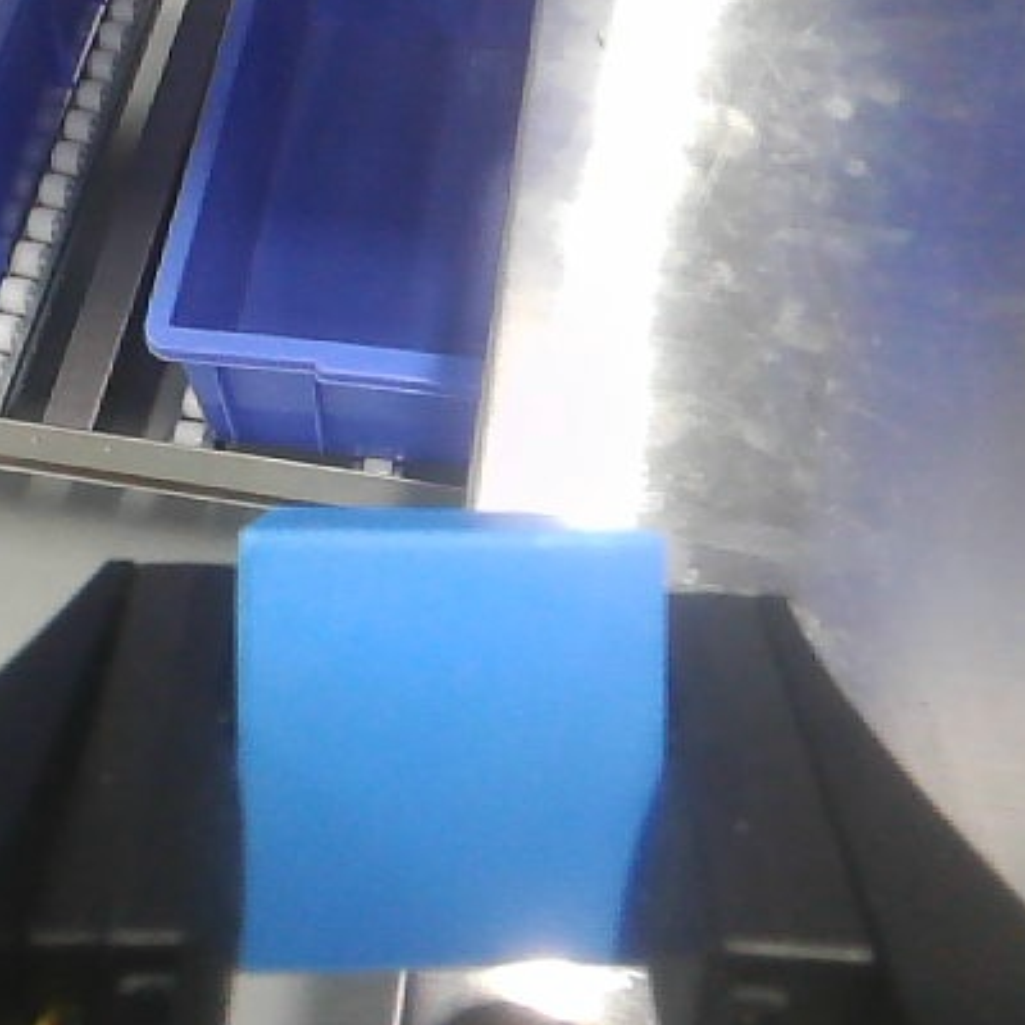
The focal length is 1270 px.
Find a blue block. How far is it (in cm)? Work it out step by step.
Position in the image: (449, 700)
Edges: (239, 740), (662, 740)
Size in pixels = 662 - 239 = 423 px
Actual size ≈ 3.2 cm
Depth = focal length × actual size / size in pixels = 1270 × 3.2 / 423 = 9.6 cm
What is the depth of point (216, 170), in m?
0.830
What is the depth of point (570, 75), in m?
0.358
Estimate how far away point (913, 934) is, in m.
0.074
